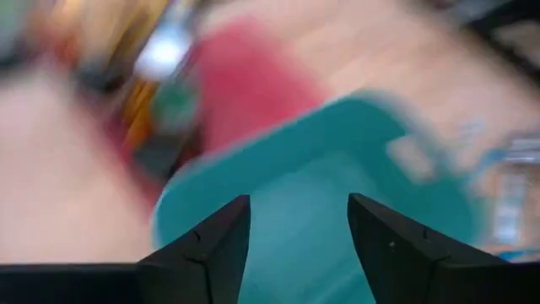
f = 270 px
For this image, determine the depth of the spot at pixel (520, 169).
41.6 centimetres.
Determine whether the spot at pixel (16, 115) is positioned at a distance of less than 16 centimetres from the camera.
No.
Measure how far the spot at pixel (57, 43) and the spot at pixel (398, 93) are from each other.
47.5 centimetres.
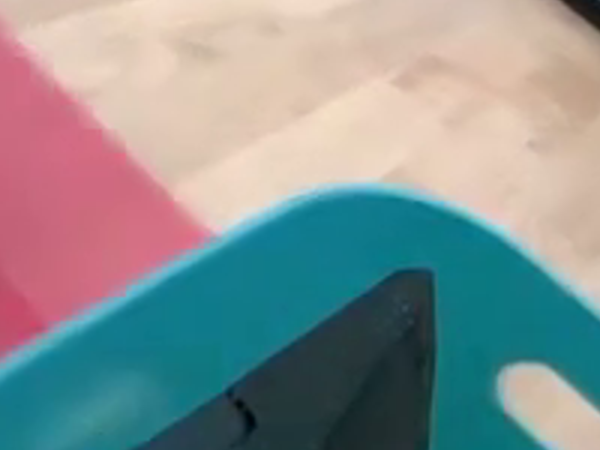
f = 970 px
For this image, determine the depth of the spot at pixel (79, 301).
33.1 centimetres.
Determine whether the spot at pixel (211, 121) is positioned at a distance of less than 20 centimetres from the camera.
No.
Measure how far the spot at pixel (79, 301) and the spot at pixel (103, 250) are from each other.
2.4 centimetres.
